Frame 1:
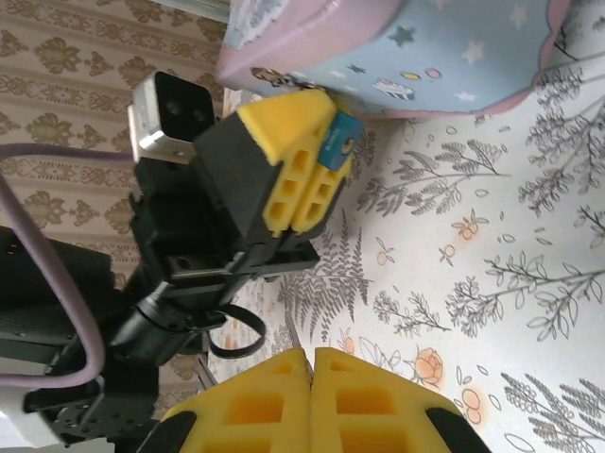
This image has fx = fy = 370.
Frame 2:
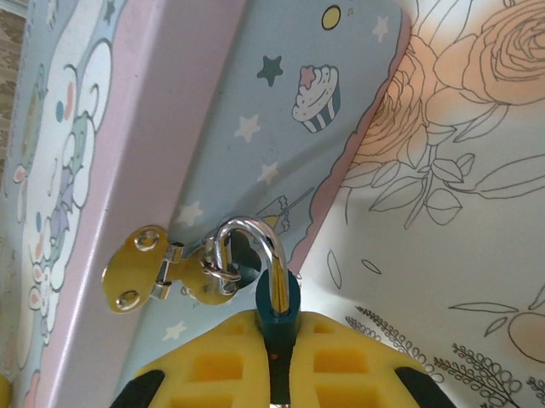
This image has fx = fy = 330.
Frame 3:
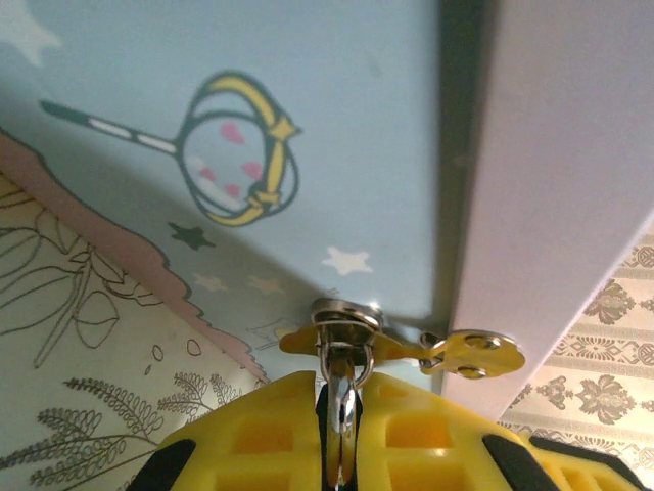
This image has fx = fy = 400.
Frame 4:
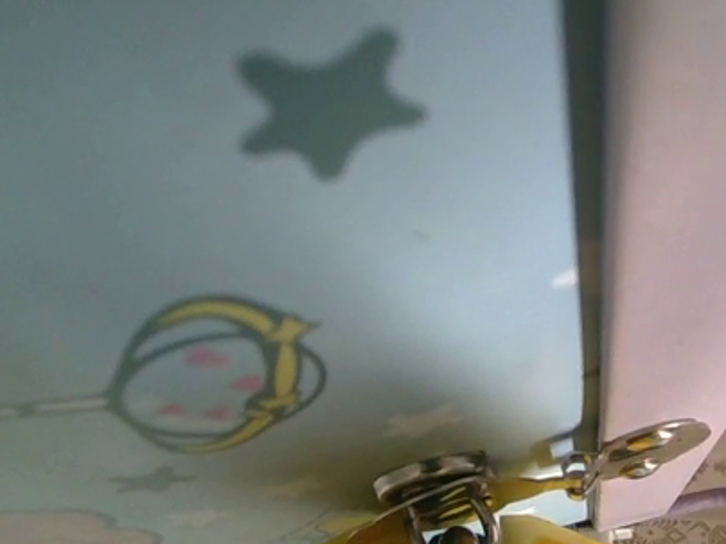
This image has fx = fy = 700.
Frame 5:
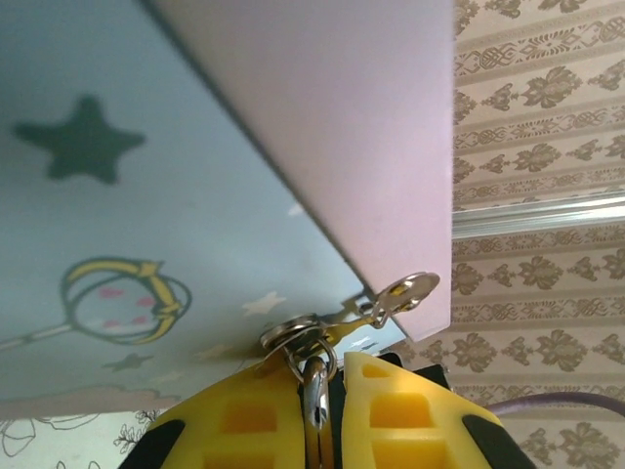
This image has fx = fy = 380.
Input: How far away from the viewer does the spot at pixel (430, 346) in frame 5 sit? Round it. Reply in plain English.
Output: The camera is 27 inches from the spot at pixel (430, 346) in frame 5.
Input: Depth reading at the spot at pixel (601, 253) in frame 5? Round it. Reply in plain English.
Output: It's 27 inches away.
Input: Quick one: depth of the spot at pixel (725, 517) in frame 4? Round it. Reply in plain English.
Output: The depth is 24 inches.
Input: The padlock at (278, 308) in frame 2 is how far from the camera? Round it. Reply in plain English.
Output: 3 inches, roughly.
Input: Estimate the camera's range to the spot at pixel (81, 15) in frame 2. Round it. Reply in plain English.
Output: Approximately 3 inches.
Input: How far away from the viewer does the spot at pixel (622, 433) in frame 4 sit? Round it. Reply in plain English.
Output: The camera is 3 inches from the spot at pixel (622, 433) in frame 4.
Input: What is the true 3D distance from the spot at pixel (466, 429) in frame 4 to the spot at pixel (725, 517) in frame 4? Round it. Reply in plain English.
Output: About 26 inches.
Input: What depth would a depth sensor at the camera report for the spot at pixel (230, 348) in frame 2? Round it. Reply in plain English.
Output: Roughly 3 inches.
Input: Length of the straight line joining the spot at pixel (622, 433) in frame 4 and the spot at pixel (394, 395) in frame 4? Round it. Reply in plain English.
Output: Looks like 1 inch.
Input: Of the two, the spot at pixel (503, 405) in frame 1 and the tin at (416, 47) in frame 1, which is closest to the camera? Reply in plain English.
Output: The tin at (416, 47) in frame 1 is nearer the lens.
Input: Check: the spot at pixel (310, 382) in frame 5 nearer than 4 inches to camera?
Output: yes
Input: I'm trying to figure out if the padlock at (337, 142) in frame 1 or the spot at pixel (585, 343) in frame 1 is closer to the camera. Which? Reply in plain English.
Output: Going with the spot at pixel (585, 343) in frame 1.
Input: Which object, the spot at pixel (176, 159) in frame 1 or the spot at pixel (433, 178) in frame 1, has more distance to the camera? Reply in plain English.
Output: The spot at pixel (176, 159) in frame 1 sits farther back.
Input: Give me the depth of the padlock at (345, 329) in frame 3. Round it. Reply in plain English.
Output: Its depth is about 3 inches.
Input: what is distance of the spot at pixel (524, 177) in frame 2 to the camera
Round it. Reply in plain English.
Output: Somewhere near 3 inches.
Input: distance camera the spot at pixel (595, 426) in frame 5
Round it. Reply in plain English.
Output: 22 inches from the camera.
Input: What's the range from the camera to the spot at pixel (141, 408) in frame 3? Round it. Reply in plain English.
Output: Roughly 3 inches from the viewpoint.
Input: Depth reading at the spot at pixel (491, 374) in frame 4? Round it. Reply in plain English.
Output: Around 2 inches.
